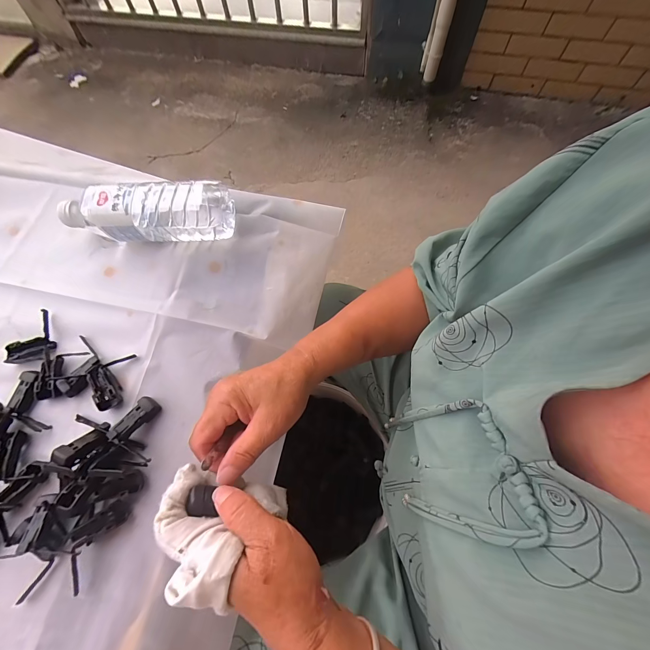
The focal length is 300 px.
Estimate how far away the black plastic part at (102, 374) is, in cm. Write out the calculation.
Opposite edges: (80, 336), (120, 405)
True span ≈ 8.9 cm
Span in pixels = √((120 − 80)² + (405 − 336)²) = 80 px
Distance = focal length × true span / span in pixels = 300 × 8.9 / 80 = 33.4 cm
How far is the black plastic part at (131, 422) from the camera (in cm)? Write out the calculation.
Opposite edges: (154, 399), (113, 441)
True span ≈ 6.0 cm
Span in pixels = √((154 − 113)² + (441 − 399)²) = 59 px
Distance = focal length × true span / span in pixels = 300 × 6.0 / 59 = 30.5 cm
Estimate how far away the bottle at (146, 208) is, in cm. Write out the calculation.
Opposite edges: (57, 211), (235, 211)
True span ≈ 22.1 cm
Span in pixels = 235 − 57 = 178 px
Distance = focal length × true span / span in pixels = 300 × 22.1 / 178 = 37.2 cm
